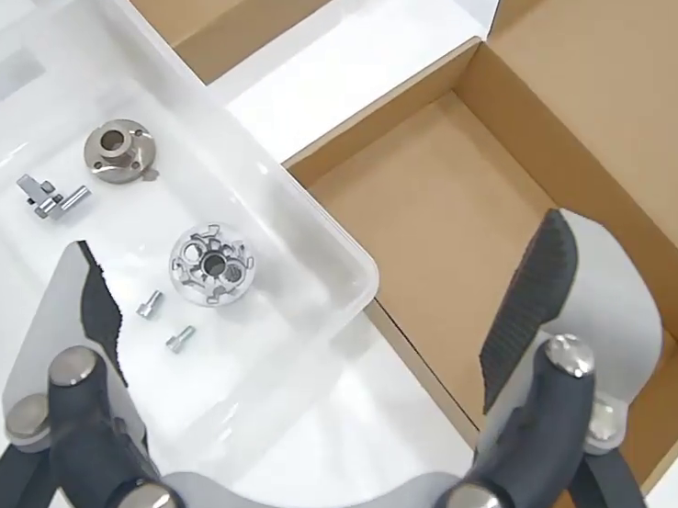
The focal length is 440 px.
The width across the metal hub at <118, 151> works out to 0.055 m.
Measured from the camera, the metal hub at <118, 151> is 0.343 m away.
